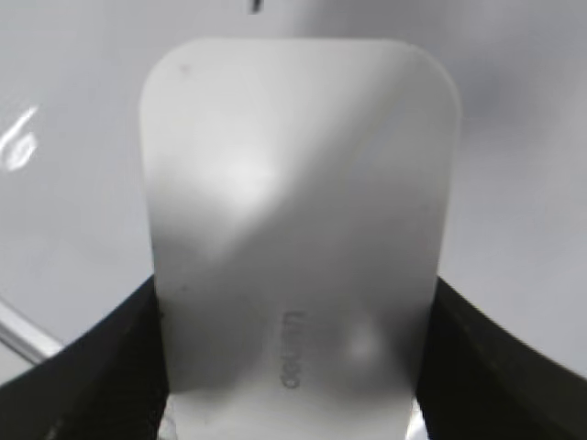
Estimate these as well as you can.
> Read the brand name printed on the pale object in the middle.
Lenovo
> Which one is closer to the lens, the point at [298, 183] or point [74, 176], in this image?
The point at [298, 183].
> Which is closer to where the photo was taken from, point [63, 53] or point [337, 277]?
Point [337, 277].
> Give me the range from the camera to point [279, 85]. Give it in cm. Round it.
9cm.
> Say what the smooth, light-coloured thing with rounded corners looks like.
A pale grey rounded block
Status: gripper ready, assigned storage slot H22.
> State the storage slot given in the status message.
The assigned storage slot is H22.
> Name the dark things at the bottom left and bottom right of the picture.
Gripper fingers
